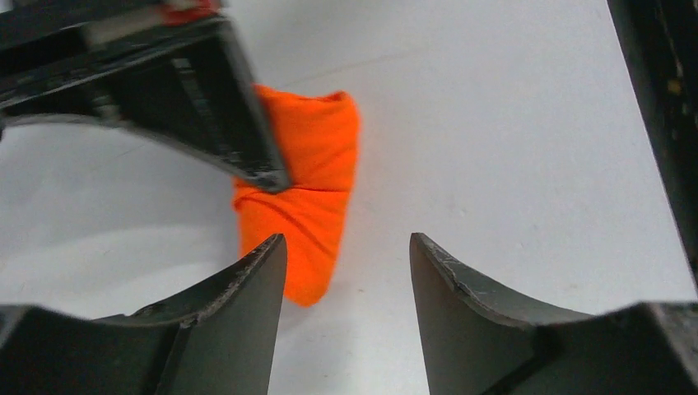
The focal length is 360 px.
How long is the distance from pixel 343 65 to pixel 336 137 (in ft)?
0.221

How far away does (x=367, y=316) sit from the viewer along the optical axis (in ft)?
0.659

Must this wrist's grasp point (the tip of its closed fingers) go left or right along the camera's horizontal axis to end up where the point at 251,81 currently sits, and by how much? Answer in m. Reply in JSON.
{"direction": "left", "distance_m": 0.045}

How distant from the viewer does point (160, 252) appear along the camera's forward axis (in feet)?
0.794

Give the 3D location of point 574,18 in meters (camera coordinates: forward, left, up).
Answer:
(0.193, -0.123, 0.099)

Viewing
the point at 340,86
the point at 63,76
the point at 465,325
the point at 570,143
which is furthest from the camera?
the point at 340,86

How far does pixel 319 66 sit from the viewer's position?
0.229m

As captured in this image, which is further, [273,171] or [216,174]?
[216,174]

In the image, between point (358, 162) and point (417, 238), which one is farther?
point (358, 162)

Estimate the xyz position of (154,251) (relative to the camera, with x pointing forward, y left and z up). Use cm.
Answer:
(24.3, 13.6, -3.7)

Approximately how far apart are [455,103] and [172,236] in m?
0.203

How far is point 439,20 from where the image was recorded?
0.212m

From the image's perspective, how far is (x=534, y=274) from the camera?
7.17 inches

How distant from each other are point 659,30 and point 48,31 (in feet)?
0.908

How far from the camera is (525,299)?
0.081 meters

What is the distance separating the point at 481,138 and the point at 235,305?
162 mm

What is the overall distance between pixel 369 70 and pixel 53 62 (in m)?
0.154

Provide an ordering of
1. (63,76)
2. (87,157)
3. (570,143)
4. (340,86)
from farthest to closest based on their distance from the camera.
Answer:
(87,157) → (340,86) → (570,143) → (63,76)

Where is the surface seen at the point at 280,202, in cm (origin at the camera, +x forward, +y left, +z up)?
(17.9, 3.6, -0.2)

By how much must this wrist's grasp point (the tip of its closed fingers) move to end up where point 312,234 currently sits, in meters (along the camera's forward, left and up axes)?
(0.029, 0.018, 0.000)

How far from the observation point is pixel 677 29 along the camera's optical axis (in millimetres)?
181

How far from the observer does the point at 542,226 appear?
18.4 centimetres

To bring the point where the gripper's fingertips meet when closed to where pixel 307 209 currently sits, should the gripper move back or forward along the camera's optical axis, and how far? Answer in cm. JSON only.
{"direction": "forward", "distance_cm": 3.0}

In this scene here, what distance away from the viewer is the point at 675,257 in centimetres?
16.8

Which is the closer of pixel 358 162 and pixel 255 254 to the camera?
pixel 255 254

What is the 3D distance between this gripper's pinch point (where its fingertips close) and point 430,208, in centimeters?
7.0

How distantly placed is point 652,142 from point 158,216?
0.298m
